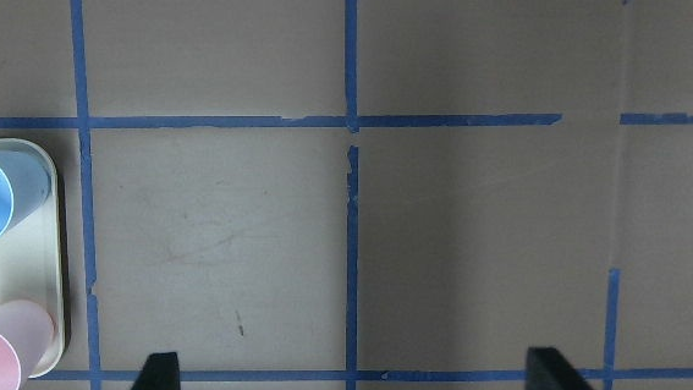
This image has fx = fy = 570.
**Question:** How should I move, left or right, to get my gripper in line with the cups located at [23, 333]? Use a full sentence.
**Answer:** To grasp the cups located at [23, 333], the jaws have to slide left.

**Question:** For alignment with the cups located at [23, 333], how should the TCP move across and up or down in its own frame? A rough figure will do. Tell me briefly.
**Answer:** Move 0.25 metres to the left and 0.12 metres down.

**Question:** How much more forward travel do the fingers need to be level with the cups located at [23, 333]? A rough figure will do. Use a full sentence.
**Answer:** For the fingertips to be even with the cups located at [23, 333], the arm must advance 0.30 metres.

